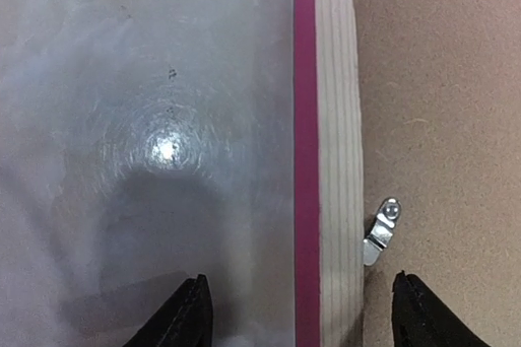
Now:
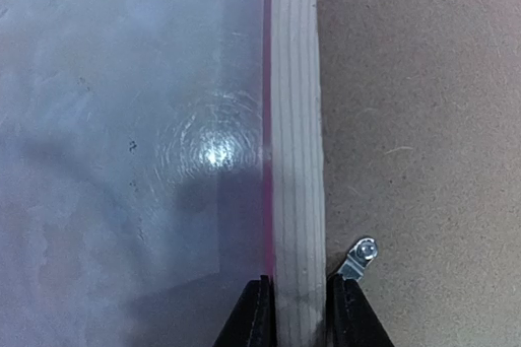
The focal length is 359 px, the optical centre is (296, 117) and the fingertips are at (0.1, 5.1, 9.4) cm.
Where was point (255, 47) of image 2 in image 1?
out of view
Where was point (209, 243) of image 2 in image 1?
[243, 174]
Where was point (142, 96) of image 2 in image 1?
[184, 29]
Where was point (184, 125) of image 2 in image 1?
[223, 59]
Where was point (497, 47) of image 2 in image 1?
[489, 42]
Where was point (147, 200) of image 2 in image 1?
[184, 127]
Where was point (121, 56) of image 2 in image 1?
out of view
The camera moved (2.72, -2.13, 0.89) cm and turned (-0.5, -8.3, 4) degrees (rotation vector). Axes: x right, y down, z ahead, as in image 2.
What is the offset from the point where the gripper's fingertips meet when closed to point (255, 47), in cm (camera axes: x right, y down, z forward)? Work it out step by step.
In image 1: out of view, so can't triangulate
Estimated depth ≈ 11.9 cm
Right of the camera = (x - centre x) * depth / focal length = (255 - 296) * 11.9 / 359 = -1.4 cm
Down from the camera = (y - centre y) * depth / focal length = (47 - 117) * 11.9 / 359 = -2.3 cm
Offset = (right, down, depth) - fingertips = (-1.4, -2.3, 11.9) - (0.1, 5.1, 9.4) = (-1.5, -7.4, 2.5) cm
Between the fingers? no
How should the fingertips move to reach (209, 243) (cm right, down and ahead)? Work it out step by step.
In image 1: (243, 174)
Lens distortion: small
Without the rotation = (243, 174) rotated by (0.5, 8.3, -4) degrees = (299, 172)
Parallax in x = 299 - 209 = 90 px
Pixels from centre = 299 - 296 = 3 px
Depth = (focal length * move right - pixels from centre * move ahead) / parallax = (359 * 2.72 - 3 * 0.89) / 90 = (976.48 - 2.67) / 90 = 973.81 / 90 = 10.8 cm
Right of the camera ≈ -2.8 cm
Down from the camera ≈ 4.0 cm
Offset = (right, down, depth) - fingertips = (-2.8, 4.0, 10.8) - (0.1, 5.1, 9.4) = (-2.9, -1.1, 1.4) cm
Between the fingers? no
